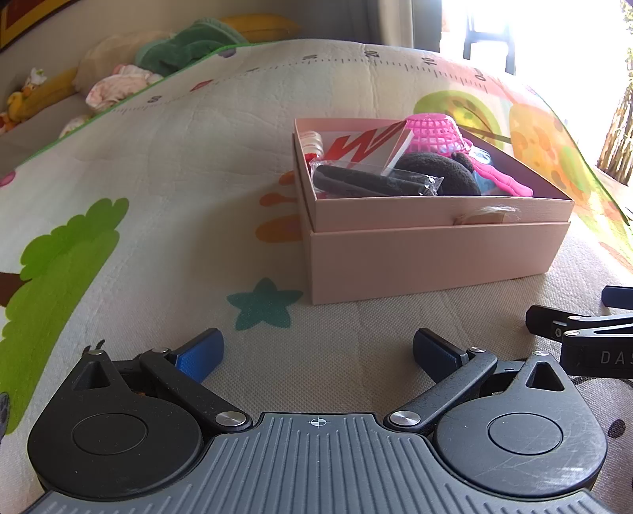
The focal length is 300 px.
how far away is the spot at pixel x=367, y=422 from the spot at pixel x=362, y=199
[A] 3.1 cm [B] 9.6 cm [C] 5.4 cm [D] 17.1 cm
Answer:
[B]
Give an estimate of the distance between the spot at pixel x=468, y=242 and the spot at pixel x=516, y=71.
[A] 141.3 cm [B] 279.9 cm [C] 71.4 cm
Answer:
[B]
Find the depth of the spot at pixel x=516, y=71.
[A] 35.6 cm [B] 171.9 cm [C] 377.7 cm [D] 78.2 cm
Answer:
[B]
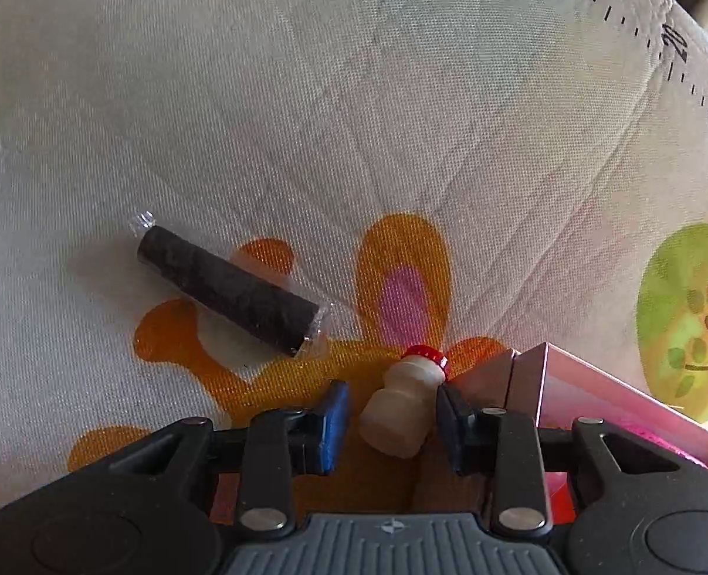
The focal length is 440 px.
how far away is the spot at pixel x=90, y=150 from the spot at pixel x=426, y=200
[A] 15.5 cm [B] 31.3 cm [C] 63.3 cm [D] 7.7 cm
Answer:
[A]
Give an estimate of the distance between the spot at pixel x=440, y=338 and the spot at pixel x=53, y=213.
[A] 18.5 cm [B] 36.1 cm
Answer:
[A]
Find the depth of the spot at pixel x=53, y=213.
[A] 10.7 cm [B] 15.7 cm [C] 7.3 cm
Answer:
[B]
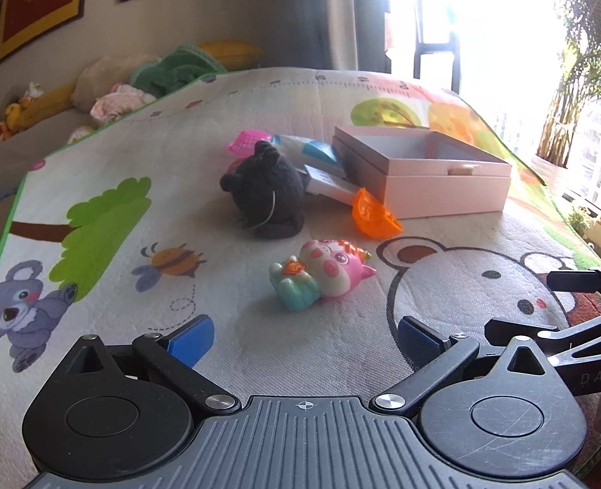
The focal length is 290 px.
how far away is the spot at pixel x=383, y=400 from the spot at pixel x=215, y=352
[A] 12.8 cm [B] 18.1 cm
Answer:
[A]
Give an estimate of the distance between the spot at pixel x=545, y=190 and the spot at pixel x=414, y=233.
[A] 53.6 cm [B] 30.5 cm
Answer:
[A]
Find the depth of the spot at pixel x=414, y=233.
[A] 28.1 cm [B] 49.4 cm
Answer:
[A]
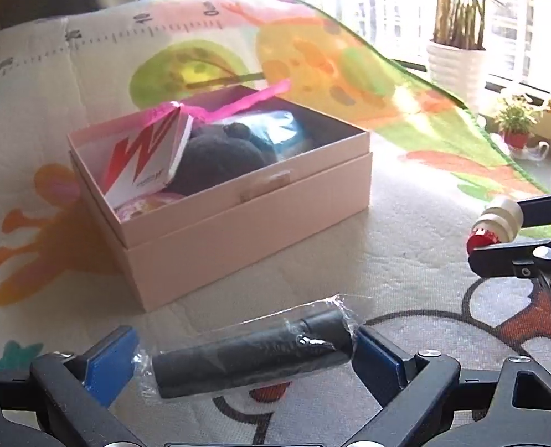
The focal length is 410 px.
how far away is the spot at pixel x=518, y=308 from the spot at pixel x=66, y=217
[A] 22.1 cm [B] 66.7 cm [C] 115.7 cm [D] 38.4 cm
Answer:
[D]
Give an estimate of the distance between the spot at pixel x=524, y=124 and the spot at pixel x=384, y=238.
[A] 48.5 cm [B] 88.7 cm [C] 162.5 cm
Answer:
[C]
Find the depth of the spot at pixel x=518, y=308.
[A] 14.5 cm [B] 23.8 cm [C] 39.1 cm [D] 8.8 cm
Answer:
[B]
